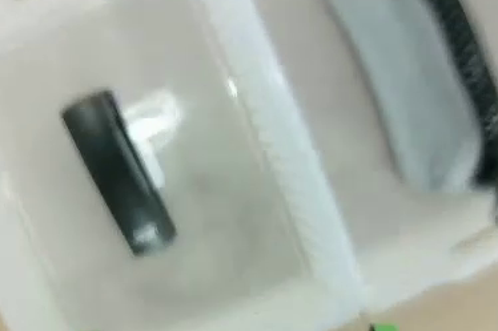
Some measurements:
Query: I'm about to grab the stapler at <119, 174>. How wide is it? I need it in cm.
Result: roughly 3 cm
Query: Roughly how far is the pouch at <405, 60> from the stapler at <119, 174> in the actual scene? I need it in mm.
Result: roughly 204 mm
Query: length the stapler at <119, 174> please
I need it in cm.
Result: roughly 11 cm
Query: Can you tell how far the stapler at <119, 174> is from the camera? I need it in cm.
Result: roughly 30 cm
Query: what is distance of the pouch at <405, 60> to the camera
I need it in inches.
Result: roughly 12 in
